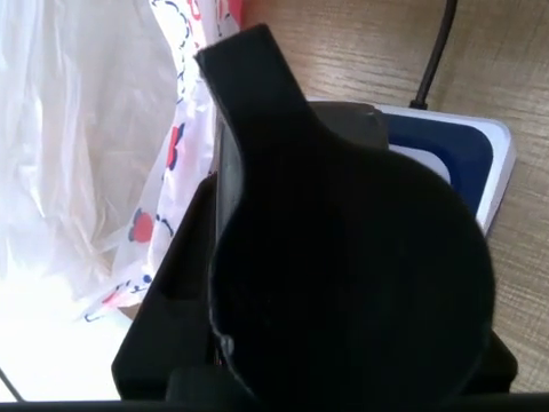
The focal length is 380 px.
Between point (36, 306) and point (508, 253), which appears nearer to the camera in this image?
point (508, 253)

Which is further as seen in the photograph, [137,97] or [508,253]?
[137,97]

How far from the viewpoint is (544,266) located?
18.6 centimetres

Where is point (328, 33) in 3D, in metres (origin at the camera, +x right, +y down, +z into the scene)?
(0.034, -0.110, 0.240)

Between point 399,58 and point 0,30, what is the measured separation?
0.956 feet

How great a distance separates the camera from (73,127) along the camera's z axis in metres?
0.333

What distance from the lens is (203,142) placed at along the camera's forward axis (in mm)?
223

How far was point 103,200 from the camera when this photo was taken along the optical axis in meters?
0.338

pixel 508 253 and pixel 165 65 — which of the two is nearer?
pixel 508 253

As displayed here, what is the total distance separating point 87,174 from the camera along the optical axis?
0.340 metres

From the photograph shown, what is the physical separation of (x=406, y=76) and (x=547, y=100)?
67 millimetres

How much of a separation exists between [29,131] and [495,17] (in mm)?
337

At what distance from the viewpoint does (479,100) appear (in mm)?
199

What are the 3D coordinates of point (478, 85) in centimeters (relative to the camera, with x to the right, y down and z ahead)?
(10.6, -6.3, 20.0)

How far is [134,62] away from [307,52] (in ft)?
0.529

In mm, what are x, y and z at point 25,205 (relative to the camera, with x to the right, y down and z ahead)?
(-202, -1, 290)

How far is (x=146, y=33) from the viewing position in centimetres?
30.9

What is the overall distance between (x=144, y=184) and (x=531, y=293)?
0.270 m

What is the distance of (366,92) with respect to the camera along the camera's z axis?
0.224 m

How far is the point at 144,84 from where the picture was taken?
0.311 m
